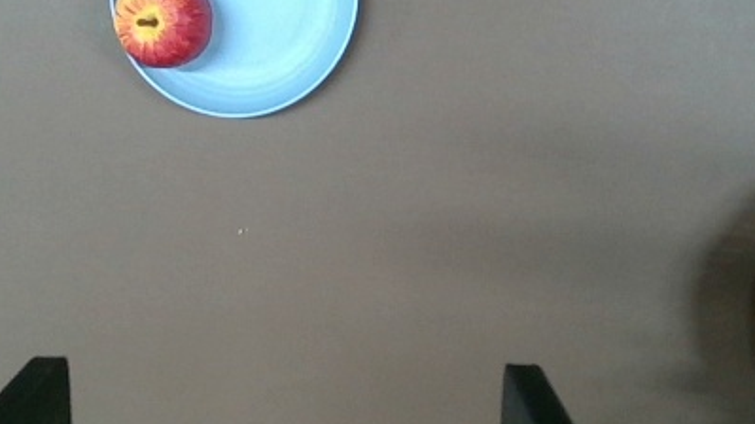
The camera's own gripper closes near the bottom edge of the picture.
Only counting the approach direction, the apple located at (161, 12) is forward of the fingertip plane by 399 mm.
To line up with the apple located at (161, 12), the gripper must shift left.
The gripper, to aim squarely at the apple located at (161, 12), must move in the image up.
